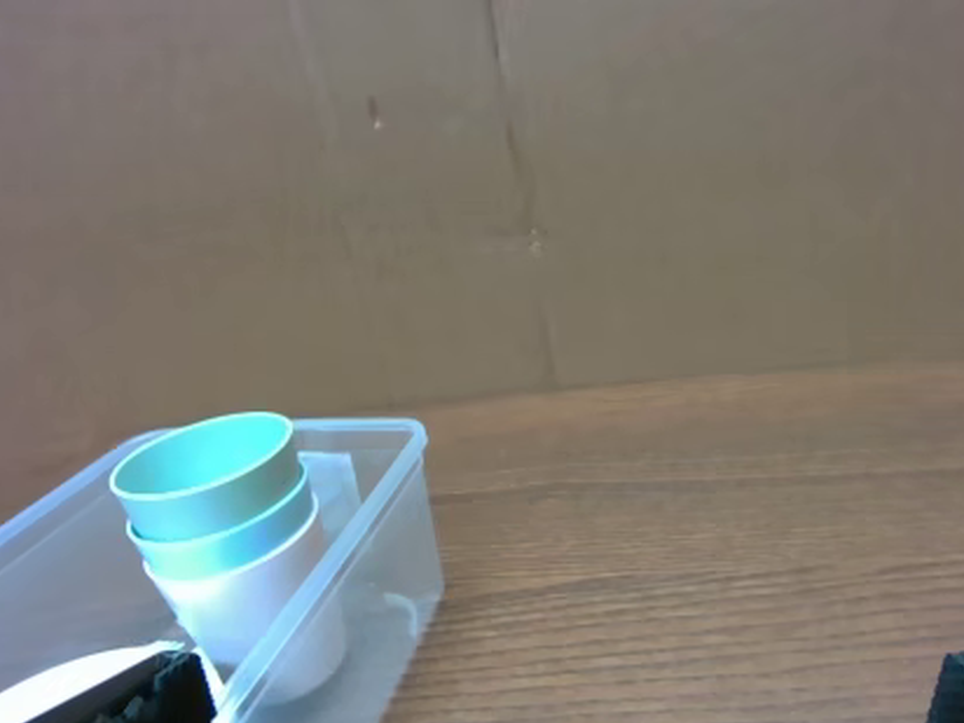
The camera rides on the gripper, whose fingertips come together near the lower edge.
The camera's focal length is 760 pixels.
Operator: If the hand keeps moving straight where it points, how far until the fingertips are level with the white cup at (225, 604)?
a) 30 centimetres b) 11 centimetres c) 18 centimetres
Robot: c)
Operator: Looking down from my wrist, is the container at (43, 597) off to my left?
a) Yes b) No
Robot: a)
Operator: Tell me whether the white cup at (225, 604) is left or right of the end effector.
a) left b) right
Robot: a)
